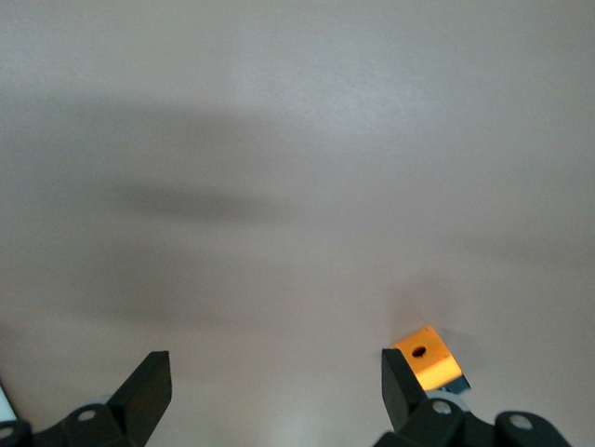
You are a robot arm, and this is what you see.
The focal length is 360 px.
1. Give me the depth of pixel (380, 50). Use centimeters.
I'd estimate 42.0 cm.
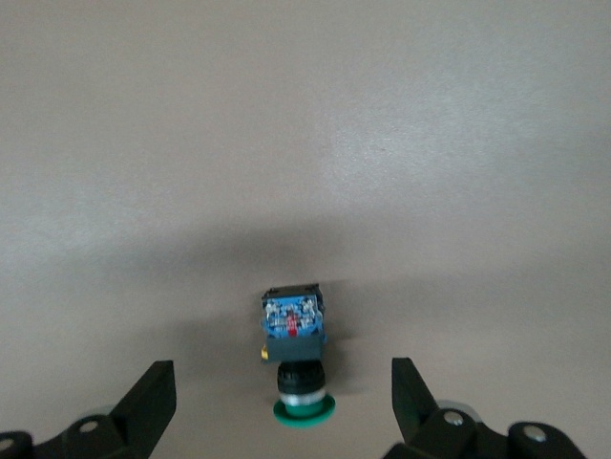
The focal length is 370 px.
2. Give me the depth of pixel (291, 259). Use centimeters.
I'd estimate 23.9 cm.
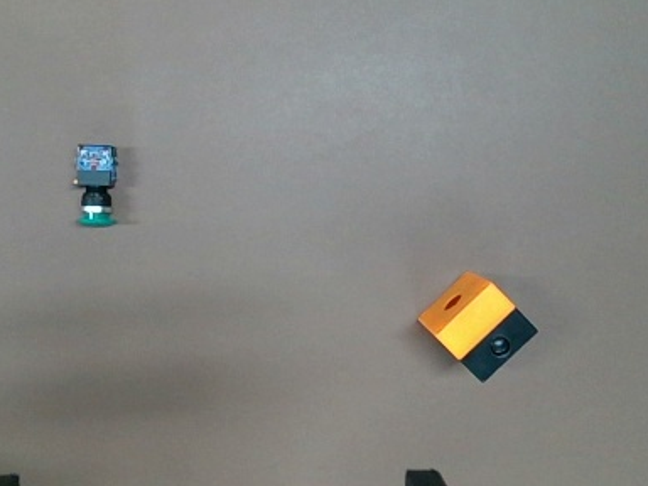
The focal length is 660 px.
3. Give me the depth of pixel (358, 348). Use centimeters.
I'd estimate 68.3 cm.
